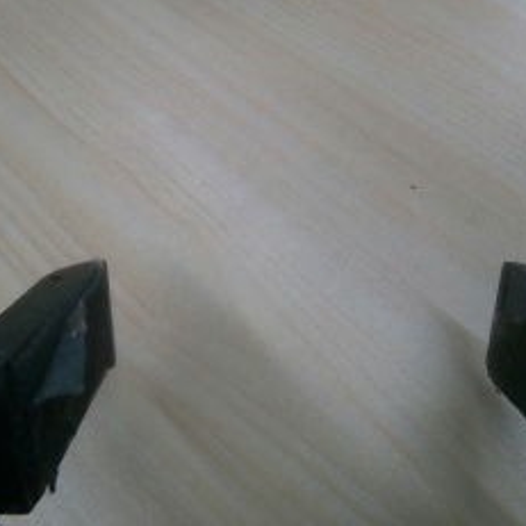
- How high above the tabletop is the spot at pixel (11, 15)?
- approximately 0.0 cm
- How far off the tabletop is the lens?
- approximately 11.5 cm
